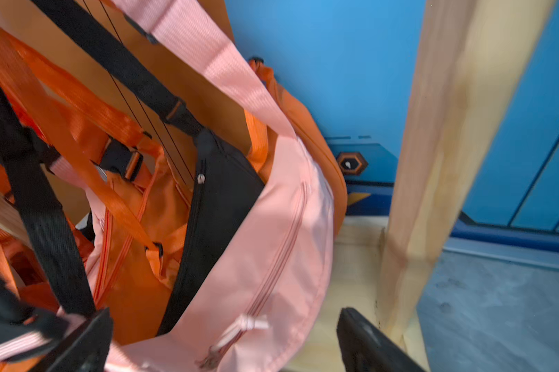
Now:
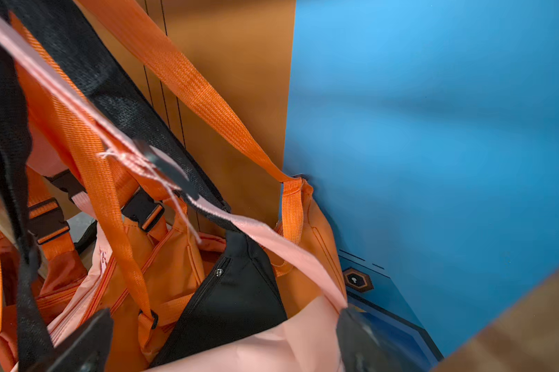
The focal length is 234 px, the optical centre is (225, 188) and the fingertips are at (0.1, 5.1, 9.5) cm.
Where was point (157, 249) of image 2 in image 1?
[146, 194]
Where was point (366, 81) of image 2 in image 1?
out of view
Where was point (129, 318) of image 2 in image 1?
[140, 260]
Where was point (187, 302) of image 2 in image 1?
[186, 225]
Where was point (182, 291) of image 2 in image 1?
[182, 224]
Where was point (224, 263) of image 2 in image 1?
[202, 166]
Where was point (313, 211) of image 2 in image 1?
[283, 95]
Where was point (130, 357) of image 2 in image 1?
[149, 288]
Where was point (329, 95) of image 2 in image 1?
out of view
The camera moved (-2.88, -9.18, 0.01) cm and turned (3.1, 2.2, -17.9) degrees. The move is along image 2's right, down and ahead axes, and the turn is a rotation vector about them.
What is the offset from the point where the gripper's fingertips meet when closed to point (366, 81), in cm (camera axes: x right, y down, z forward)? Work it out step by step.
In image 1: out of view, so can't triangulate
Estimated depth ≈ 23.8 cm
Right of the camera ≈ 14.4 cm
Down from the camera ≈ -10.1 cm
From the fingertips = (right, down, depth) − fingertips = (14.4, -10.1, 23.8) − (0.1, 5.1, 9.5) = (14.3, -15.2, 14.3) cm
Between the fingers? no
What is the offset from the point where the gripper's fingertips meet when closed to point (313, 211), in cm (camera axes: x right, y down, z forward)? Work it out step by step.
In image 1: (283, 95)
Lens distortion: small, but non-square pixels can throw off triangulation
Estimated depth ≈ 31.1 cm
Right of the camera ≈ 11.8 cm
Down from the camera ≈ 2.9 cm
From the fingertips = (right, down, depth) − fingertips = (11.8, 2.9, 31.1) − (0.1, 5.1, 9.5) = (11.7, -2.2, 21.6) cm
Between the fingers? no
